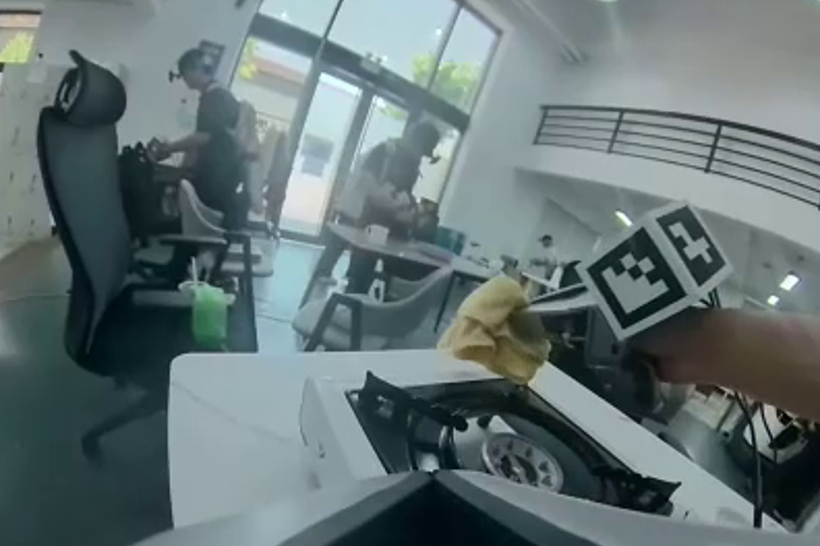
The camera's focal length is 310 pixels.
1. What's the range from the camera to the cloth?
about 32.9 cm
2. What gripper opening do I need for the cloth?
about 11.4 cm
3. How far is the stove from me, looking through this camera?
about 24.6 cm
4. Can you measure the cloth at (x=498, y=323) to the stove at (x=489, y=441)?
about 12.8 cm
